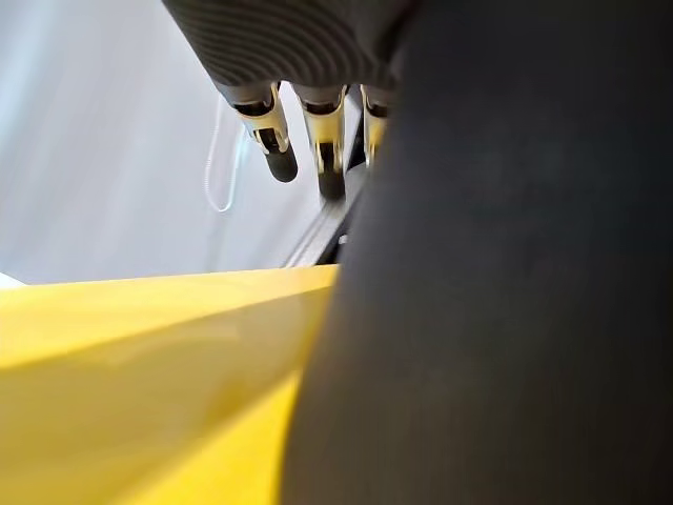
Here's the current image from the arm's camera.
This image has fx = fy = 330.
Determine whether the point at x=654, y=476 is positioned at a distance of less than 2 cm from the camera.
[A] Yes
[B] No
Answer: B
